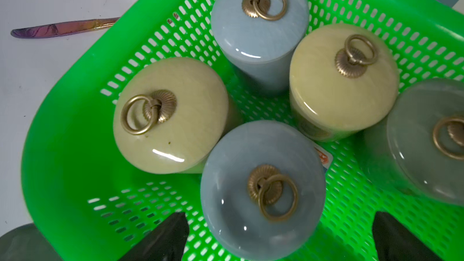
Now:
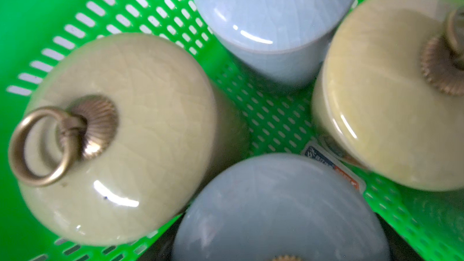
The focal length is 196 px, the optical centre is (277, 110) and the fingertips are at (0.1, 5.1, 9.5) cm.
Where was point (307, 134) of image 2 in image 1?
[290, 123]
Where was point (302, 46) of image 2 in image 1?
[277, 58]
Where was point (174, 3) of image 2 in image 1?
[195, 37]
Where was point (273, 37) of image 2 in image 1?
[260, 54]
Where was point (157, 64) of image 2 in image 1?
[195, 74]
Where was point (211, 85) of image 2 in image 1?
[224, 85]
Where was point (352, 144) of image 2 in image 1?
[307, 111]
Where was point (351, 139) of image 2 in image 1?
[305, 107]
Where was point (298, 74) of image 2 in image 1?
[278, 78]
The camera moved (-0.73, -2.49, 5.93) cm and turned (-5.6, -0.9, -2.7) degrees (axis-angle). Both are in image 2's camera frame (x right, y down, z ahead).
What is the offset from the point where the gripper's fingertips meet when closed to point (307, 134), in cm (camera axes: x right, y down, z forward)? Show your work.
In image 1: (290, 123)
Lens distortion: small
Without the rotation = (290, 123) rotated by (5.6, 0.9, 2.7) degrees = (293, 105)
Shift in y = 105 - 134 = -29 px
Pixels from centre = 105 - 110 = -5 px
Depth = (focal length * move down - pixels from centre * move ahead) / shift = (196 * (-2.49) - (-5) * 5.93) / (-29) = (-488.04 - (-29.65)) / (-29) = -458.39 / (-29) = 15.8 cm
Right of the camera = (x - centre x) * depth / focal length = (307 - 277) * 15.8 / 196 = 2.4 cm
Down from the camera = (y - centre y) * depth / focal length = (134 - 110) * 15.8 / 196 = 1.9 cm
From the fingertips = (right, down, depth) - fingertips = (2.4, 1.9, 15.8) - (0.1, 5.1, 9.5) = (2.3, -3.2, 6.3) cm
Would closing now pinch that exact spot? no
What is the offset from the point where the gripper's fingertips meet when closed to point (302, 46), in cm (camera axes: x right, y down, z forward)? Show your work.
In image 1: (277, 58)
Lens distortion: small
Without the rotation = (277, 58) rotated by (5.6, 0.9, 2.7) degrees = (283, 37)
Shift in x = 283 - 302 = -19 px
Pixels from centre = 283 - 277 = 6 px
Depth = (focal length * move right - pixels from centre * move ahead) / shift = (196 * (-0.73) - 6 * 5.93) / (-19) = (-143.08 - 35.58) / (-19) = -178.66 / (-19) = 9.4 cm
Right of the camera ≈ 1.2 cm
Down from the camera ≈ -2.9 cm
From the fingertips = (right, down, depth) - fingertips = (1.2, -2.9, 9.4) - (0.1, 5.1, 9.5) = (1.1, -8.0, -0.1) cm
Would closing now pinch that exact spot? no
